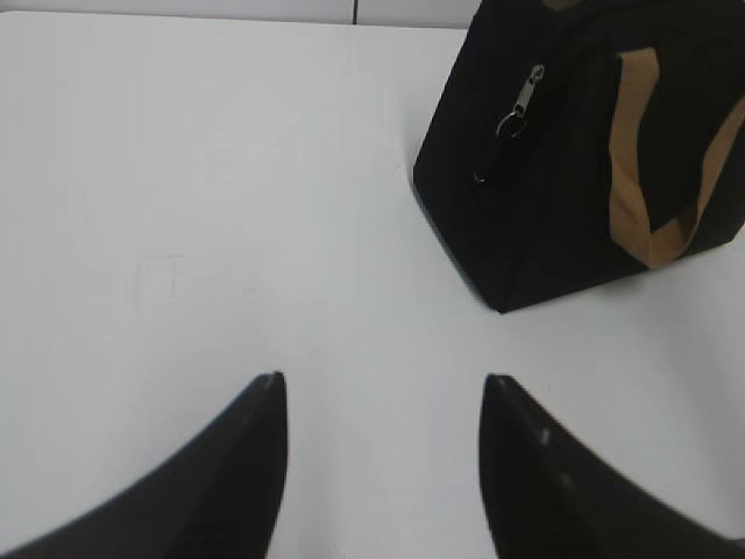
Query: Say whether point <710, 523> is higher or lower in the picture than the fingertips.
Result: Lower.
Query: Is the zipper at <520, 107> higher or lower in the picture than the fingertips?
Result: Higher.
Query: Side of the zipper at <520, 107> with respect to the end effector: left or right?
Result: Right.
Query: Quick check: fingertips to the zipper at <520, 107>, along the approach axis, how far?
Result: 0.274 meters.
